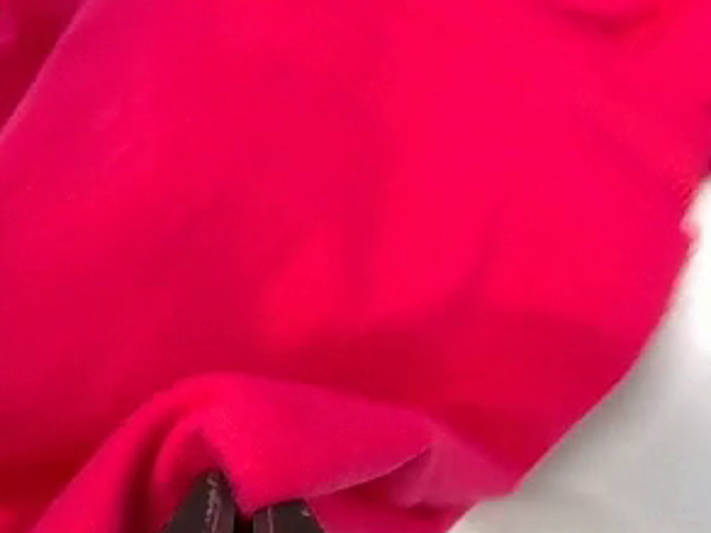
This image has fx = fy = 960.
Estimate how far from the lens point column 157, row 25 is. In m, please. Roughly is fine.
about 0.22 metres
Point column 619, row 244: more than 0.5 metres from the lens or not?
no
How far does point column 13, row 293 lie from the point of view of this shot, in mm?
about 182 millimetres
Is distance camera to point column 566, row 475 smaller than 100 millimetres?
no
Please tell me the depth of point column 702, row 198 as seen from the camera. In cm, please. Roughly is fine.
about 24 centimetres
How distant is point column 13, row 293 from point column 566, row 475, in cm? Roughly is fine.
about 14 centimetres
